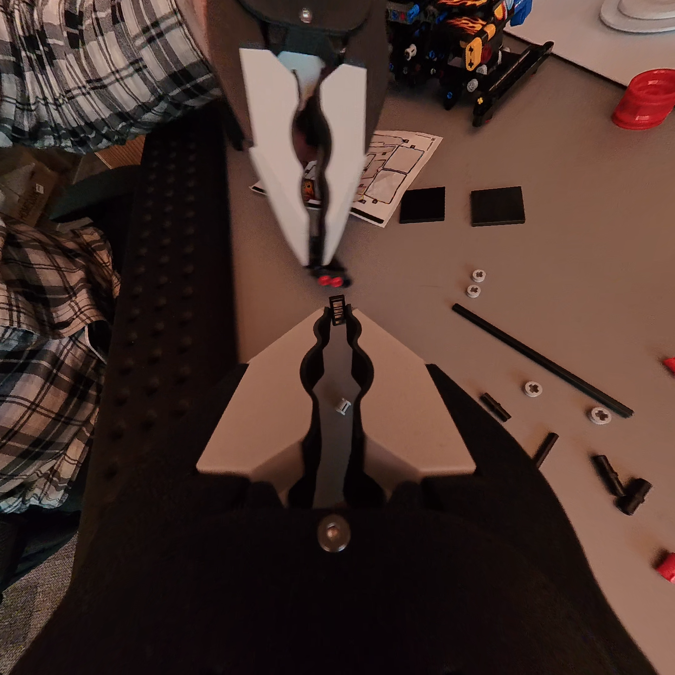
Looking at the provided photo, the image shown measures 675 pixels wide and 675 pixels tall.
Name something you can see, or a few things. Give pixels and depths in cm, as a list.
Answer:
- partly built truck (471, 47): 20.4 cm

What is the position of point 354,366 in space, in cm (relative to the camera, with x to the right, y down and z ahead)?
(0.7, 1.1, 11.0)

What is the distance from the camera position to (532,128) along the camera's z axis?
0.22 meters

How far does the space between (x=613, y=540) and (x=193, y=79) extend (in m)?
0.42

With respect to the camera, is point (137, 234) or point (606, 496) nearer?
point (606, 496)

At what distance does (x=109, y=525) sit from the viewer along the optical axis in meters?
0.05

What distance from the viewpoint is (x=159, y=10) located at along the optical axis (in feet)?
0.72

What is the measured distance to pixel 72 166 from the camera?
6.155 feet

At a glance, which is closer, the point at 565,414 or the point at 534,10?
the point at 565,414

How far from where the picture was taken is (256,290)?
0.730 ft

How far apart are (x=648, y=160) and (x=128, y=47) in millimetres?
410

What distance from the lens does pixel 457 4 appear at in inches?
7.98

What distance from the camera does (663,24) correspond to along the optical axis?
0.725ft

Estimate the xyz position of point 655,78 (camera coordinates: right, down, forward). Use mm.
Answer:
(214, -174, 191)

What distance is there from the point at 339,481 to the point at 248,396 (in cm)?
9.7

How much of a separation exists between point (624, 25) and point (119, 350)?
0.47m

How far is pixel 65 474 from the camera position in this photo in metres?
0.33

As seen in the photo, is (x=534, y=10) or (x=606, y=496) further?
(x=534, y=10)
